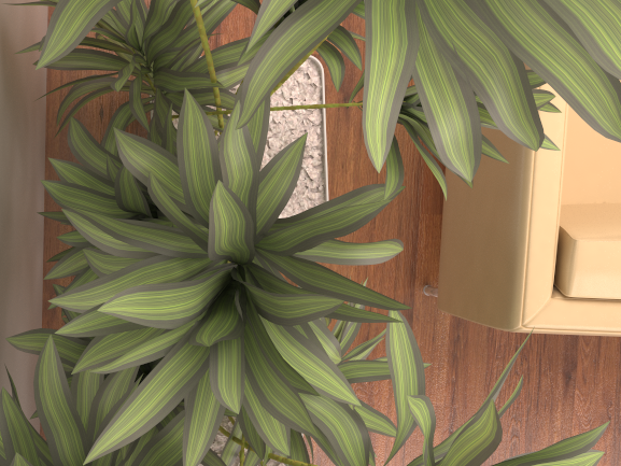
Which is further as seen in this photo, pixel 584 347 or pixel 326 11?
pixel 584 347

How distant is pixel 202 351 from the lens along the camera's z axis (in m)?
1.31

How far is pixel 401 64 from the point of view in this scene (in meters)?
1.06

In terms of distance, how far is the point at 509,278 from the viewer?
1988mm

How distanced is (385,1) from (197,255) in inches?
23.1

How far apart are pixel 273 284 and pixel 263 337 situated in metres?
0.14

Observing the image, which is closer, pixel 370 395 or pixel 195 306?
pixel 195 306

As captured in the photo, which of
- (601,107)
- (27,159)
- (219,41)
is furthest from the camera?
(219,41)

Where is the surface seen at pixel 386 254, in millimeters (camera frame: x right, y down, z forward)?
(137, 39, 1710)

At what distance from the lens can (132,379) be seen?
4.94ft

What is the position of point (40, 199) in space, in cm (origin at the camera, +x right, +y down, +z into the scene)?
(-71, -9, 253)

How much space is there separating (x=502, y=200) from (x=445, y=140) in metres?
0.90

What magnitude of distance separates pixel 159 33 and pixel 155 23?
0.14 feet

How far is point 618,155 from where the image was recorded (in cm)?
236

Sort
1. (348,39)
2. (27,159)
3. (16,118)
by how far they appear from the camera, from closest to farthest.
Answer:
(348,39)
(16,118)
(27,159)

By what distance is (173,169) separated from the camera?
1.55 meters

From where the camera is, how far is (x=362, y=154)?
2.70m

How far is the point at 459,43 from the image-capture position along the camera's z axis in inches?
45.4

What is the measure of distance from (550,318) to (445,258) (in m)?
0.57

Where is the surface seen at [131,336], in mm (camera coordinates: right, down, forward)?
(-263, 152, 1385)

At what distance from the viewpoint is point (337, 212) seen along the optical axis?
4.56ft

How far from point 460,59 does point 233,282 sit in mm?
497

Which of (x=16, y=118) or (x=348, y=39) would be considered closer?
(x=348, y=39)
